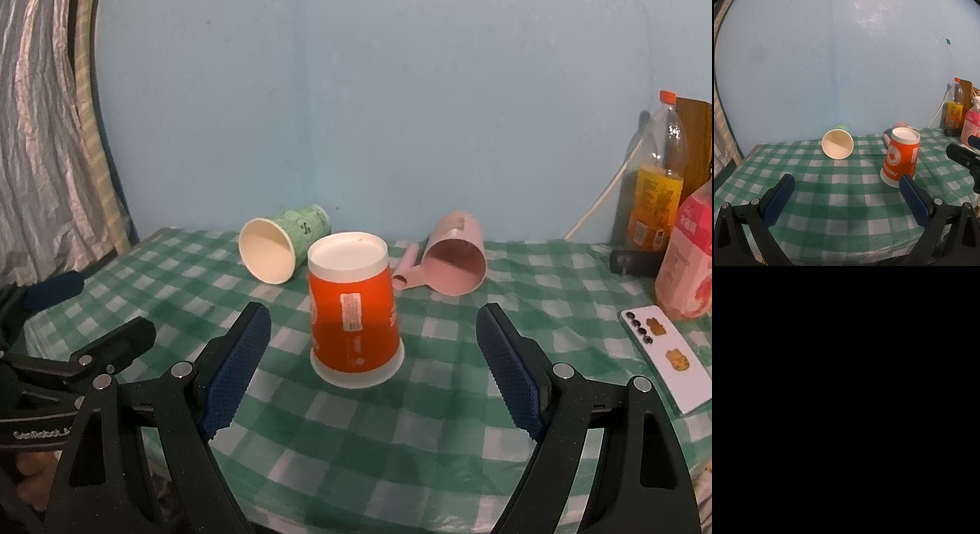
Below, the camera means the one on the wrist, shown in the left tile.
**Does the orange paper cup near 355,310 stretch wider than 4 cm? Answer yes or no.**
yes

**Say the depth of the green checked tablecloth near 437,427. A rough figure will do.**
The camera is 19 cm from the green checked tablecloth near 437,427.

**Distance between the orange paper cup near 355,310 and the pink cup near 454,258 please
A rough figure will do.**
Around 21 cm, point to point.

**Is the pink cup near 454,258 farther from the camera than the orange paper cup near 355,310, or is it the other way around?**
The pink cup is the more distant one.

